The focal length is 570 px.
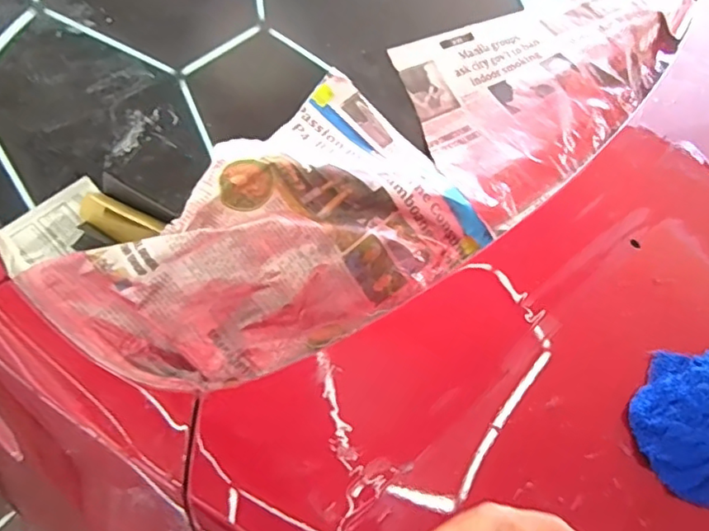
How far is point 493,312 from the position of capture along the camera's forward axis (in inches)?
22.47

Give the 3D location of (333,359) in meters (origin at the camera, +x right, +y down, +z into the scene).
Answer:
(-0.017, 0.085, 0.529)

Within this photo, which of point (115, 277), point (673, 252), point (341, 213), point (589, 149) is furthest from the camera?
point (589, 149)

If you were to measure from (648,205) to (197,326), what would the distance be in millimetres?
534

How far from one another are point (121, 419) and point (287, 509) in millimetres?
154

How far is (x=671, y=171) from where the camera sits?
0.713 m

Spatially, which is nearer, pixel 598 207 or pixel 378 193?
pixel 378 193

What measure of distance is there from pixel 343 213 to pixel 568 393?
0.920 ft

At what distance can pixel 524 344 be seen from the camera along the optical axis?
55.8 cm

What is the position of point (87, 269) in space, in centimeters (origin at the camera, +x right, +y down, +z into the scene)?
(-22.5, 0.3, 51.5)

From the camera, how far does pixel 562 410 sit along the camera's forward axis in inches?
20.69

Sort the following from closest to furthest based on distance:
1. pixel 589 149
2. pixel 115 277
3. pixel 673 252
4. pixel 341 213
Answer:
pixel 115 277, pixel 341 213, pixel 673 252, pixel 589 149

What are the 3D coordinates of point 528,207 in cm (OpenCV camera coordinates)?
(20.5, -6.8, 65.4)

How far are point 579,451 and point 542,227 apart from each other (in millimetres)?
244

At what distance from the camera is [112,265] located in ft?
1.673

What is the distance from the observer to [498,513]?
1.175 ft

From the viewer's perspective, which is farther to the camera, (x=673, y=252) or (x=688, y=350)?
(x=673, y=252)

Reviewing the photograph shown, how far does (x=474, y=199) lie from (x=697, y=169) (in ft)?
1.114

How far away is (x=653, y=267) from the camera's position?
0.626 meters

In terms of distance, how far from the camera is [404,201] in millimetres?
590

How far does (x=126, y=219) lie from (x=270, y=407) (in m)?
0.206

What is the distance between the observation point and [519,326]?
22.33 inches
